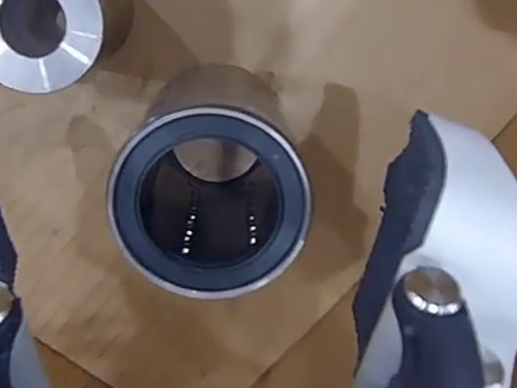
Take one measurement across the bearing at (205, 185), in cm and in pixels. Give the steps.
Actual size ≈ 4.8 cm
Opposite edges: (111, 223), (296, 150)
Size in pixels = √((296 − 111)² + (223 − 150)²) = 199 px
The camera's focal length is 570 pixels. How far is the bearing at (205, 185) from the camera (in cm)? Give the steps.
Distance from the camera = focal length × actual size / size in pixels = 570 × 4.8 / 199 = 13.7 cm
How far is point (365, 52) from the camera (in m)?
0.195
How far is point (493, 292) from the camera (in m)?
0.084
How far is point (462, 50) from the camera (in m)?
0.192
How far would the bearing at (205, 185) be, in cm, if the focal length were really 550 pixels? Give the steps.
Distance from the camera = focal length × actual size / size in pixels = 550 × 4.8 / 199 = 13.3 cm
